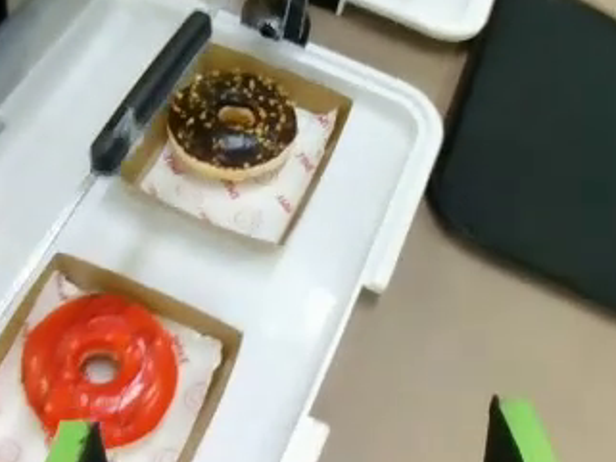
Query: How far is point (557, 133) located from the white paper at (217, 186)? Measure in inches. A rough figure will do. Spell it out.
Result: twelve inches
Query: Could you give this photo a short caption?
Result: Two glazed donuts in cardboard boxes
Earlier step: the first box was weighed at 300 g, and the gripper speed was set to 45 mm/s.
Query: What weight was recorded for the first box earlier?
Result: 300 g
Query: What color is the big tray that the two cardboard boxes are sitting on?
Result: White
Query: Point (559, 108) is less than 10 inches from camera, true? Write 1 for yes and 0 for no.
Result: 0
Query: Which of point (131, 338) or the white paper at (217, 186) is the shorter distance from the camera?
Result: point (131, 338)
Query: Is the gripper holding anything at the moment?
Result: No, nothing visible between its fingers
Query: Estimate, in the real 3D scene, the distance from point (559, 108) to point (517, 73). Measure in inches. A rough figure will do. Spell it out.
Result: two inches
